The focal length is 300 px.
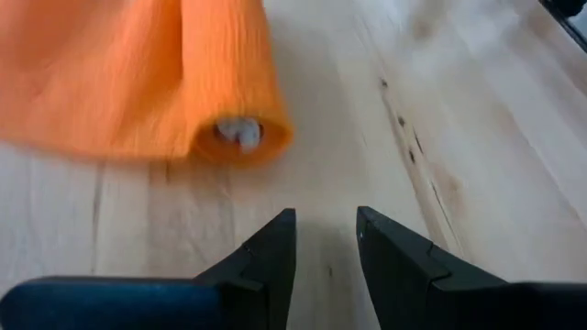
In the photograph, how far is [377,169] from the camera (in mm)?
133

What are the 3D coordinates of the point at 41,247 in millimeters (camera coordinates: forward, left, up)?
(86, 74, -24)

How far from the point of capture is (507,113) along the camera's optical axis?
182mm

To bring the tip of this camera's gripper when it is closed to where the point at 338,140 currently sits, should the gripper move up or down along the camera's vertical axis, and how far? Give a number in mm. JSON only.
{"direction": "up", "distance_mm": 31}

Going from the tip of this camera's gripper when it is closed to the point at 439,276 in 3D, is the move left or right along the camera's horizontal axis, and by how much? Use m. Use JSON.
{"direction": "right", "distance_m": 0.018}

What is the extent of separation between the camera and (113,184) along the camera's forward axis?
100 millimetres

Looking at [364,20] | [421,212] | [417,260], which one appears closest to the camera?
[417,260]

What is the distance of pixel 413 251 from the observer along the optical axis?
6.9 cm

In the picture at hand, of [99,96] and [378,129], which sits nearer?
[99,96]

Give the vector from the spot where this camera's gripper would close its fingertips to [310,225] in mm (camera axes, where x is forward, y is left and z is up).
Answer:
(3, 4, -3)

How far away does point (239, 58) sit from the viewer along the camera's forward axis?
0.322 feet

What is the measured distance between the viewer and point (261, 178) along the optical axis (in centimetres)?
11.6

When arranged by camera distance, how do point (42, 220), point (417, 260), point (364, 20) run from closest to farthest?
1. point (417, 260)
2. point (42, 220)
3. point (364, 20)

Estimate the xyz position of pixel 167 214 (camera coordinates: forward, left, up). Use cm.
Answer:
(10.0, 4.3, -1.6)

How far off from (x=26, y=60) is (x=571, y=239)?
0.249 m

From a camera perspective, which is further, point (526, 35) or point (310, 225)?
point (526, 35)

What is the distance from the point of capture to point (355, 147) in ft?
0.446

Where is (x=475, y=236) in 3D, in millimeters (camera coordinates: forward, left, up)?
(130, -80, -31)

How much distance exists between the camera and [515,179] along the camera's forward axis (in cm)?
15.5

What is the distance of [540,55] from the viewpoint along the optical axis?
0.232 m

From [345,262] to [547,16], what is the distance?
0.324 meters

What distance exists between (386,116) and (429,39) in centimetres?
8.8

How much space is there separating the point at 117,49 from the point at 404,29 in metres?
0.169

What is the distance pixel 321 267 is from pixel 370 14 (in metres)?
0.166

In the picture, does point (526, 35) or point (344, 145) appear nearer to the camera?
point (344, 145)

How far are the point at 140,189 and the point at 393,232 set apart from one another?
0.083m

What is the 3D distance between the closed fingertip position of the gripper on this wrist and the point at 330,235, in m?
0.008
